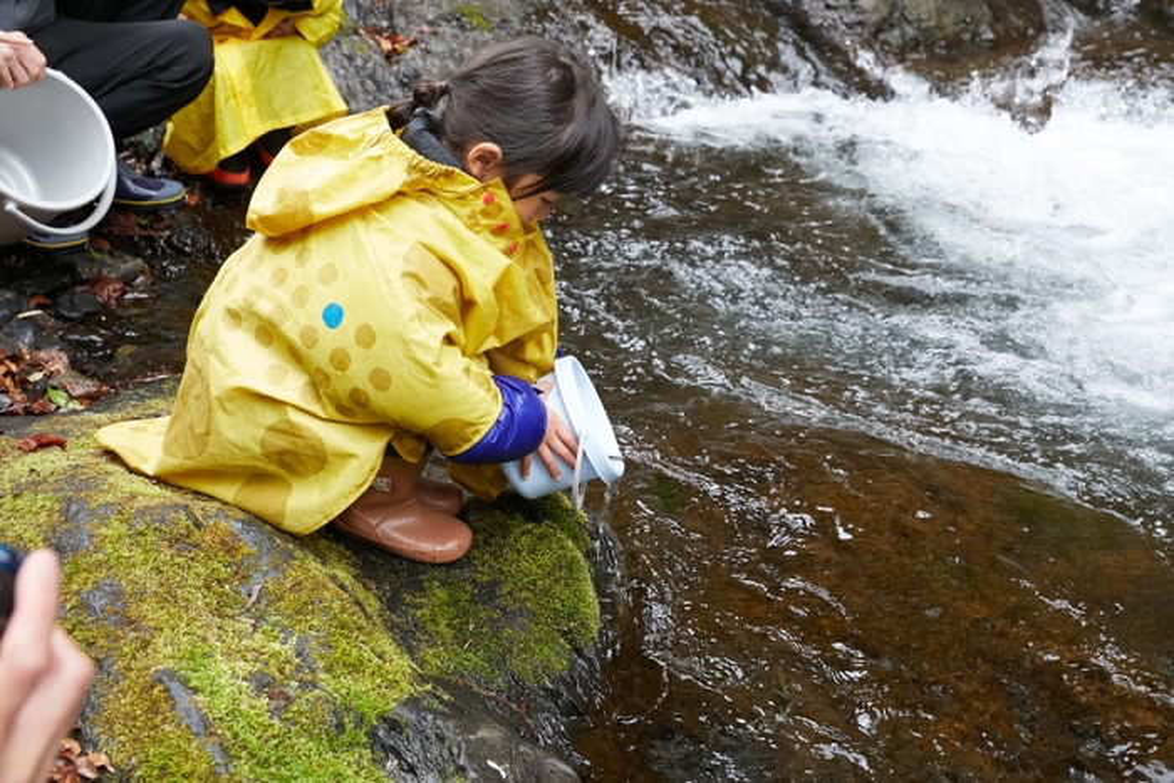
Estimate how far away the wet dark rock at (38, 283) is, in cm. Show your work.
Endpoints: (9, 288), (74, 280)
Physical size ~ 31.6 cm
Size in the image = sqrt((74 - 9)**2 + (288 - 280)**2) = 65 px
Focal length ~ 1050 px
Distance from the camera = focal length * physical size / size in the image = 1050 * 31.6 / 65 = 510.5 cm
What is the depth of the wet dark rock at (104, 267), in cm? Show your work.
Endpoints: (73, 264), (146, 268)
Physical size ~ 37.1 cm
Size in the image = sqrt((146 - 73)**2 + (268 - 264)**2) = 73 px
Distance from the camera = focal length * physical size / size in the image = 1050 * 37.1 / 73 = 533.6 cm
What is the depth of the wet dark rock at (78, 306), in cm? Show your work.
Endpoints: (54, 304), (102, 304)
Physical size ~ 23.0 cm
Size in the image = 102 - 54 = 48 px
Distance from the camera = focal length * physical size / size in the image = 1050 * 23.0 / 48 = 503.1 cm
